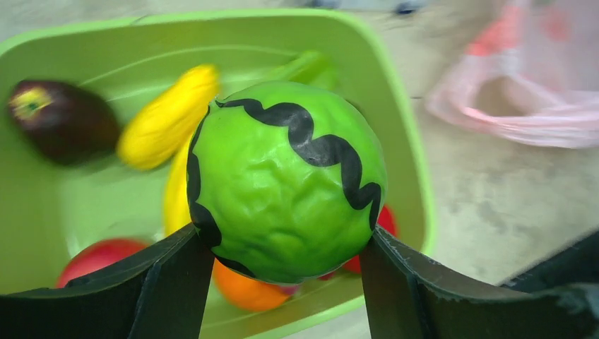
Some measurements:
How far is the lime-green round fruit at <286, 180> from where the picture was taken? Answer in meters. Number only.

0.094

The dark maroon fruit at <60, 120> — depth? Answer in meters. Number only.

0.230

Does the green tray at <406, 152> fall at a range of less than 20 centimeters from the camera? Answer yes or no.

no

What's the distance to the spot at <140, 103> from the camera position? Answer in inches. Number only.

12.5

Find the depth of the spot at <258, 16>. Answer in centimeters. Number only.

27.7

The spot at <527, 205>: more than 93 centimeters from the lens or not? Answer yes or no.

no

